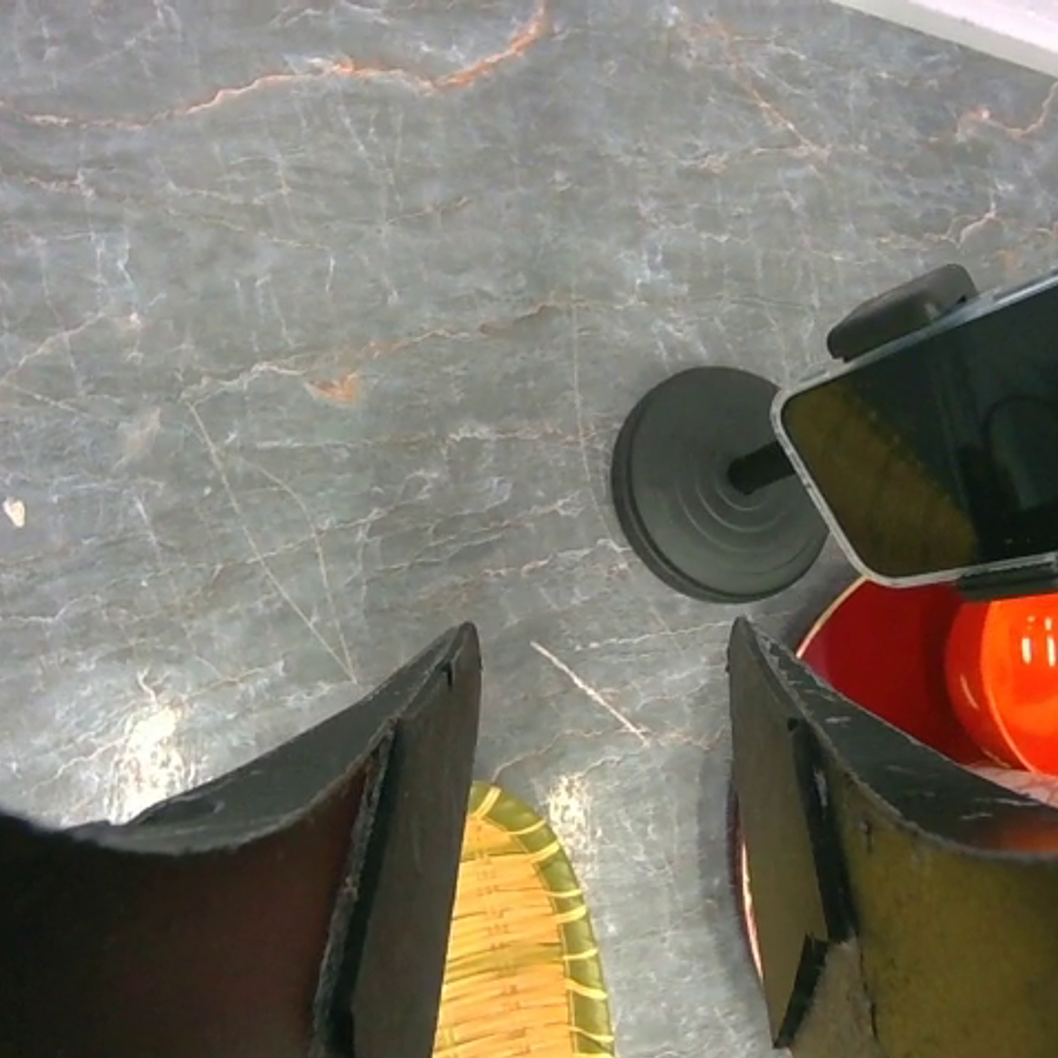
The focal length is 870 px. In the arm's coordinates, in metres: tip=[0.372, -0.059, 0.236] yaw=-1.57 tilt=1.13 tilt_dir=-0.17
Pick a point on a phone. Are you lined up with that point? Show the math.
Phone: pixel (1001, 433)
Where the gripper would land if it went straight down: (428, 693)
Gap right in the picture ≈ 0.116 m
Gap up in the picture ≈ 0.060 m
Picture right, in the arm's axes = (cos(yaw), sin(yaw)) = (cos(-1.57), sin(-1.57)) = (0.001, -1.000)
Picture up, in the arm's axes = (-sin(yaw), cos(yaw)) = (1.000, 0.001)
Move = gap right × picture right + gap up × picture up = 0.116 × (0.001, -1.000) + 0.060 × (1.000, 0.001) = (0.060, -0.116) m
Goal = tip + move = (0.372, -0.059) + (0.060, -0.116) = (0.432, -0.175) m
Distance to move = √(0.060² + (-0.116)²) = 0.131 m
Lined up (within 0.02 m)? 0.131 ≥ 0.02, so no
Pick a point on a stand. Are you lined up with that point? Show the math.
Stand: pixel (713, 475)
Where the gripper would land if it went straight down: (428, 693)
Gap right in the picture ≈ 0.123 m
Gap up in the picture ≈ 0.099 m
Picture right, in the arm's axes = (cos(yaw), sin(yaw)) = (cos(-1.57), sin(-1.57)) = (0.001, -1.000)
Picture up, in the arm's axes = (-sin(yaw), cos(yaw)) = (1.000, 0.001)
Move = gap right × picture right + gap up × picture up = 0.123 × (0.001, -1.000) + 0.099 × (1.000, 0.001) = (0.099, -0.123) m
Goal = tip + move = (0.372, -0.059) + (0.099, -0.123) = (0.471, -0.182) m
Distance to move = √(0.099² + (-0.123)²) = 0.158 m
Lined up (within 0.02 m)? 0.158 ≥ 0.02, so no
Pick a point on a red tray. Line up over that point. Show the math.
Red tray: pixel (868, 633)
Where the gripper would land if it went straight down: (428, 693)
Gap right in the picture ≈ 0.213 m
Gap up in the picture ≈ 0.032 m
Picture right, in the arm's axes = (cos(yaw), sin(yaw)) = (cos(-1.57), sin(-1.57)) = (0.001, -1.000)
Picture up, in the arm's axes = (-sin(yaw), cos(yaw)) = (1.000, 0.001)
Move = gap right × picture right + gap up × picture up = 0.213 × (0.001, -1.000) + 0.032 × (1.000, 0.001) = (0.032, -0.213) m
Goal = tip + move = (0.372, -0.059) + (0.032, -0.213) = (0.404, -0.272) m
Distance to move = √(0.032² + (-0.213)²) = 0.215 m
Already lined up (within 0.02 m)? 0.215 ≥ 0.02, so no
